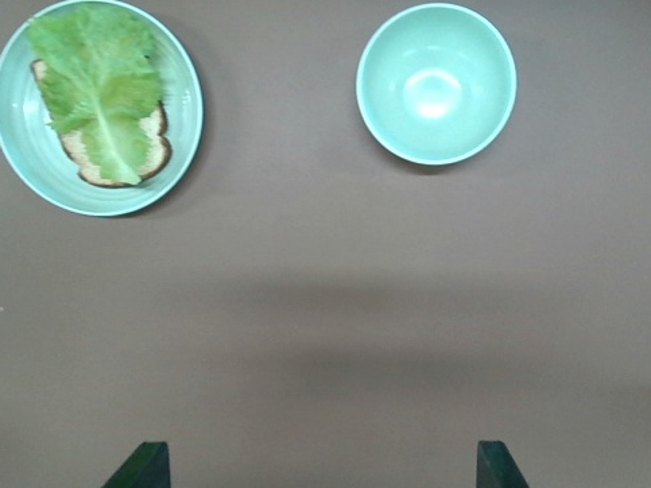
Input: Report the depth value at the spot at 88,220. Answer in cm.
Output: About 53.8cm.
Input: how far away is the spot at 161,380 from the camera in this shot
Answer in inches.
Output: About 21.6in.
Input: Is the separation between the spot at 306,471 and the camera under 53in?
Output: Yes.
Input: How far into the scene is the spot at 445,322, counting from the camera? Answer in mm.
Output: About 512mm.
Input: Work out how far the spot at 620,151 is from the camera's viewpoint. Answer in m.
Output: About 0.480m.
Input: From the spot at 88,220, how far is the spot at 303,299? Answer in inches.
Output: About 9.1in.
